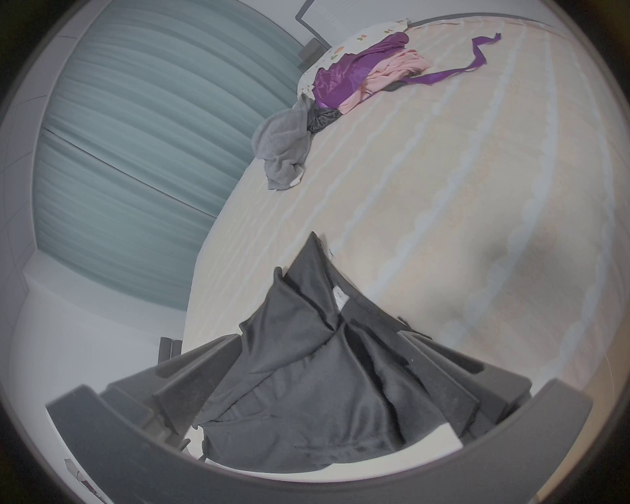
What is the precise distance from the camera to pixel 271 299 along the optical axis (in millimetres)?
253

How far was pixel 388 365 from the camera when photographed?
106 mm

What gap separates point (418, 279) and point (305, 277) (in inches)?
5.16

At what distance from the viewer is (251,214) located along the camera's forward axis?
0.515 metres

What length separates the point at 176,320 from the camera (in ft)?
6.165

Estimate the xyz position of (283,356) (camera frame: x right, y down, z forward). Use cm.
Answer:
(-4.0, 13.2, 19.2)

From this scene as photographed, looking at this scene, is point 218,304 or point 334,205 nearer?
point 334,205

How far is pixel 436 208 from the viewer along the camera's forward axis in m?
0.133

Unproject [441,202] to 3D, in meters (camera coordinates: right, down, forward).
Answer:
(0.117, -0.045, 0.131)

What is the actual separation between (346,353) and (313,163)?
1.133ft

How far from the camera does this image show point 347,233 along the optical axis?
0.661ft

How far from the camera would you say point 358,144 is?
25.1 centimetres

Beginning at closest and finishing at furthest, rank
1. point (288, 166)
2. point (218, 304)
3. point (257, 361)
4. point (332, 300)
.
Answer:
point (332, 300)
point (257, 361)
point (288, 166)
point (218, 304)

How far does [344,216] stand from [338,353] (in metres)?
0.157

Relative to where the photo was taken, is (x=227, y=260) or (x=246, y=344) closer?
(x=246, y=344)

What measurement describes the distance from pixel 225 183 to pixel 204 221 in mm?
429

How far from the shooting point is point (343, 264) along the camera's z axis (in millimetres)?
190

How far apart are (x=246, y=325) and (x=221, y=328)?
19.1 cm

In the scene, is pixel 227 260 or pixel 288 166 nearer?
pixel 288 166

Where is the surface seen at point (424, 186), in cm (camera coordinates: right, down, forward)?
(11.1, -6.7, 14.8)

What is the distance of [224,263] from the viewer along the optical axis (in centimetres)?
53.5

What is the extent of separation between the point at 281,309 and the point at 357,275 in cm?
11.9

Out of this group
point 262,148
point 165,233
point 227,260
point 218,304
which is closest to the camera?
point 262,148
